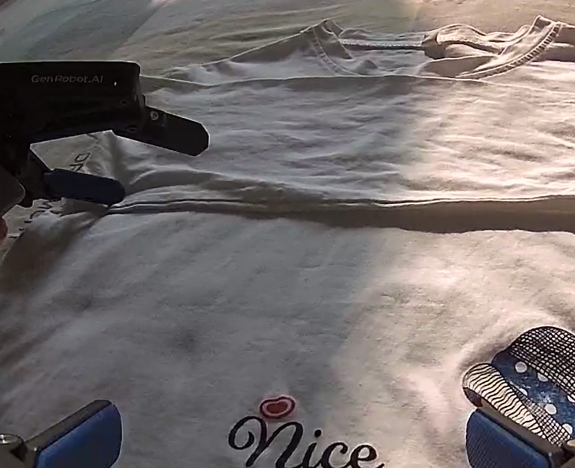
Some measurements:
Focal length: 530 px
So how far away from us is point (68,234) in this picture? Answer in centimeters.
34.4 centimetres
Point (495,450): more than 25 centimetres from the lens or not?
no
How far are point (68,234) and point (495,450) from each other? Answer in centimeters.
31.0 centimetres
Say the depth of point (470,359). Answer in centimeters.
19.8 centimetres
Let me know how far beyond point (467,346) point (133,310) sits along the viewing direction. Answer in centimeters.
7.3 centimetres
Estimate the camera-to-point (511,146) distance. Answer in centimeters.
28.0 centimetres
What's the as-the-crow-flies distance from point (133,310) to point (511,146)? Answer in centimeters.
22.5 centimetres
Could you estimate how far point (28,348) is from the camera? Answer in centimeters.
27.8 centimetres
